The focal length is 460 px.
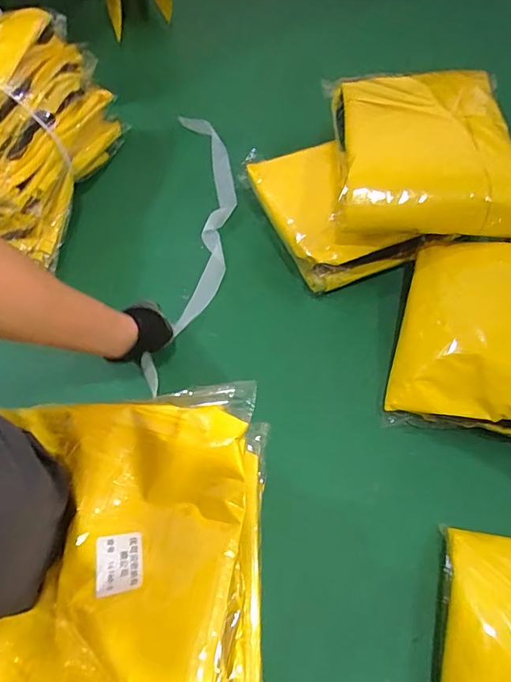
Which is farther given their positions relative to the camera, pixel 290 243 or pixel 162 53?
pixel 162 53

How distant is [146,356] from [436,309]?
390 mm

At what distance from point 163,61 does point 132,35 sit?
0.10m

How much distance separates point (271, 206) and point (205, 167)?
193mm

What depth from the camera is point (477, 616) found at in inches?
17.55

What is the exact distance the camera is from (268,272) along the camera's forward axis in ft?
2.40

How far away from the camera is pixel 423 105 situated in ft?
2.13

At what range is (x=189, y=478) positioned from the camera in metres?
0.35

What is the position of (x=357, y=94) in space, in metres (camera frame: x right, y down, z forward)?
(0.155, -0.375, 0.696)

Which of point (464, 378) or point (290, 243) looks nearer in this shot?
point (464, 378)

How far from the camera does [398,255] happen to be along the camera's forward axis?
26.09 inches

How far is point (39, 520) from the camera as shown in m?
0.30

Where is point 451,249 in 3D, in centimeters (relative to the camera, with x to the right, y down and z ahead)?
(27.3, -12.7, 63.3)

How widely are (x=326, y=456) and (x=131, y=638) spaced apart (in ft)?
1.18

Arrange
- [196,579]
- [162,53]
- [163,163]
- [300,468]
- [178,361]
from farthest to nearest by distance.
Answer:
1. [162,53]
2. [163,163]
3. [178,361]
4. [300,468]
5. [196,579]

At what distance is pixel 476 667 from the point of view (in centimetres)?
42.8

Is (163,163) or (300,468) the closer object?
(300,468)

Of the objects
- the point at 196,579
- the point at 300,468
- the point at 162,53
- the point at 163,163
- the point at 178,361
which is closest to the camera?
the point at 196,579

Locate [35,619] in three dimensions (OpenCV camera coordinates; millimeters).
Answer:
(-158, 200, 334)

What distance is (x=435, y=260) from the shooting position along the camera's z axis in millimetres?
634

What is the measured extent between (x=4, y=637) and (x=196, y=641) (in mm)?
152

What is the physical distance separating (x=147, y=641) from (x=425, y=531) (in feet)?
1.18

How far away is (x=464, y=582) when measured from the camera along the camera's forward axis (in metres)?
0.47
